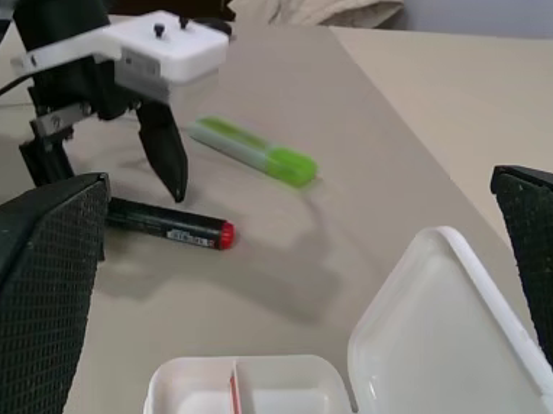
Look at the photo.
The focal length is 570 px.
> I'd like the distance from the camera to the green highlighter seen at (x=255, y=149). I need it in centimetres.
46 cm.
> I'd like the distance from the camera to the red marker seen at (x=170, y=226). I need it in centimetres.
36 cm.
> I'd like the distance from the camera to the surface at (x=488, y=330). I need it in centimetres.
20 cm.
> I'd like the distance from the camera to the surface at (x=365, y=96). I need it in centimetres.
62 cm.
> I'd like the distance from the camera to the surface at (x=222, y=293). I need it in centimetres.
34 cm.
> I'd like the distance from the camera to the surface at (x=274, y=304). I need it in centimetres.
34 cm.
